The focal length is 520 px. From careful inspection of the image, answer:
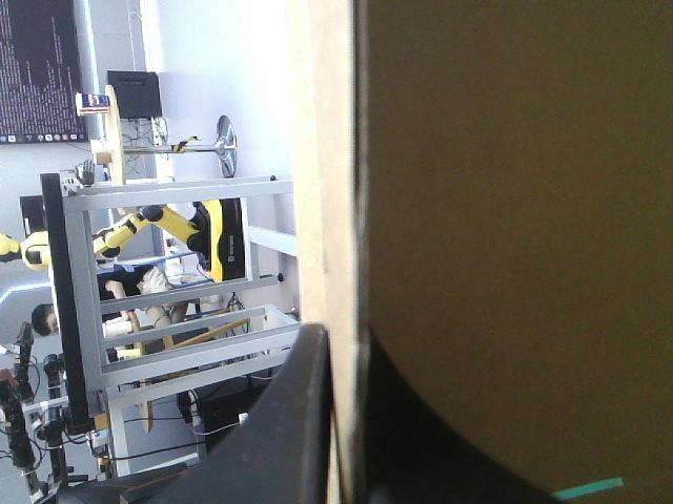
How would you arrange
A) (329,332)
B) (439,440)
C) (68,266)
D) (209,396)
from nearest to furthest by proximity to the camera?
1. (439,440)
2. (329,332)
3. (68,266)
4. (209,396)

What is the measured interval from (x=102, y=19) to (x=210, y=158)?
6.037ft

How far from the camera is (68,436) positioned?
8.328ft

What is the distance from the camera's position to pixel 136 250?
5.08 m

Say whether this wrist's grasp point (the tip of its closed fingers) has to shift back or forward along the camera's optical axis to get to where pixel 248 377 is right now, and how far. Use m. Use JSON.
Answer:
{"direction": "forward", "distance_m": 3.321}

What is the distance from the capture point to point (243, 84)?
11.580ft

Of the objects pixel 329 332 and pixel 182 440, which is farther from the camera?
pixel 182 440

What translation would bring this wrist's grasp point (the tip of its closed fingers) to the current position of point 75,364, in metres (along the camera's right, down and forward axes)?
(-1.106, 0.566, 2.136)

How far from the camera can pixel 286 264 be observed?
4.22 m

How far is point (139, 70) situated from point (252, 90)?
220.3 cm

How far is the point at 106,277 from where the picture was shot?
4535 millimetres

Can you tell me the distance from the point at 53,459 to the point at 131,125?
3.29 meters

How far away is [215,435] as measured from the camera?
319.6 centimetres

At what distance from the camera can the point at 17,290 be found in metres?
4.25

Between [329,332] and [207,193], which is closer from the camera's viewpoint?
[329,332]

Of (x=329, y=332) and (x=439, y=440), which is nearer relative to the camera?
(x=439, y=440)

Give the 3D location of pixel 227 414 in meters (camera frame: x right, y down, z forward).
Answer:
(-0.654, 1.177, 3.266)

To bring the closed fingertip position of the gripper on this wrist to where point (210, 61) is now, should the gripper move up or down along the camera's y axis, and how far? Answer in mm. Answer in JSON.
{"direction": "up", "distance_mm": 1288}

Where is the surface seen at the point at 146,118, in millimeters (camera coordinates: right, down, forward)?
(-1809, -1059, 5097)

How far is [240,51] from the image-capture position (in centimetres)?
351.2

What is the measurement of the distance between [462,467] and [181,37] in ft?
15.91

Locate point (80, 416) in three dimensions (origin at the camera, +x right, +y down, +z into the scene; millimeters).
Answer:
(-1105, 836, 2306)

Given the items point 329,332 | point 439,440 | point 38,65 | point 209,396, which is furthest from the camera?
point 38,65

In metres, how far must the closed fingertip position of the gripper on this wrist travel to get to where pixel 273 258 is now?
4.33

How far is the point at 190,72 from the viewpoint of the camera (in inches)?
172.52

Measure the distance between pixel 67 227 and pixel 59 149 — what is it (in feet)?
9.82

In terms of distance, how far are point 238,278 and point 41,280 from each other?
62.82 inches
